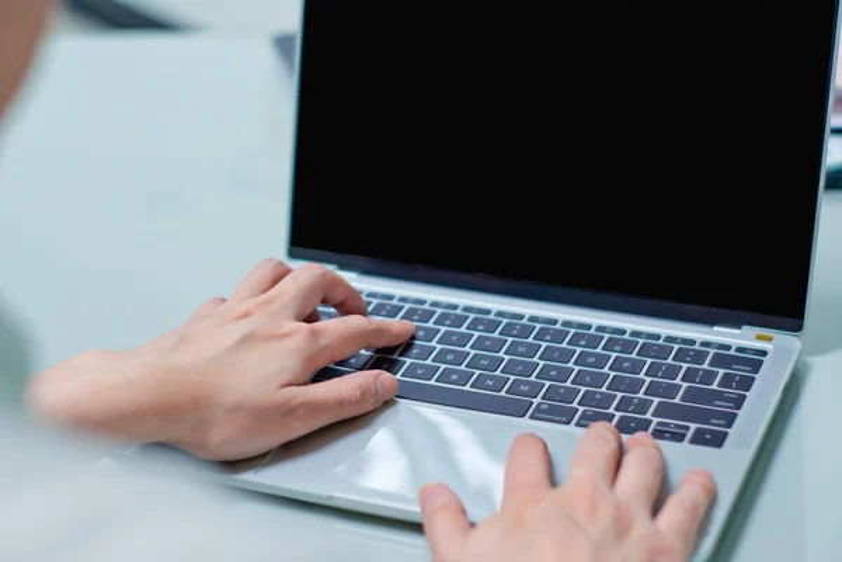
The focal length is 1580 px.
Q1. I'm wondering how far the laptop keyboard @ (562, 371) is from the spacebar key @ (463, 399). In millimetres, please.
A1. 59 millimetres

